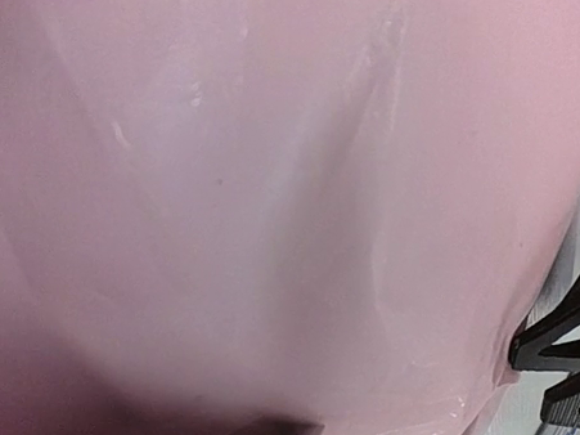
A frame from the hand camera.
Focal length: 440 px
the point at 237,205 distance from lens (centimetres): 7
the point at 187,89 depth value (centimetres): 6
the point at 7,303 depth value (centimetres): 5
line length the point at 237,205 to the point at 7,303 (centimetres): 4
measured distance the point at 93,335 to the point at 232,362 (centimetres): 3
